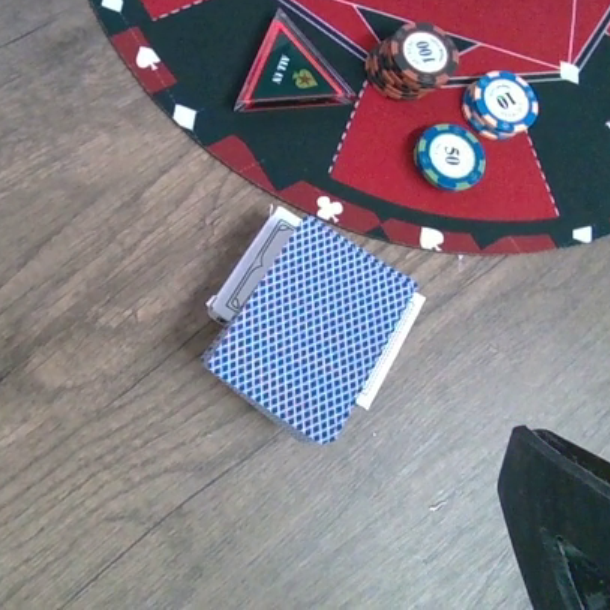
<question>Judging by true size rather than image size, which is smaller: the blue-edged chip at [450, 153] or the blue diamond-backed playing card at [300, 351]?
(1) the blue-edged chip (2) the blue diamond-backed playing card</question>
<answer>(1)</answer>
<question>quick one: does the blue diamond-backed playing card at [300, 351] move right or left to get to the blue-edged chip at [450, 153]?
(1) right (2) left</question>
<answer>(1)</answer>
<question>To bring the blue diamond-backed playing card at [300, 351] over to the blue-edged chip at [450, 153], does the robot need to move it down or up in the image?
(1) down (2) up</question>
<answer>(2)</answer>
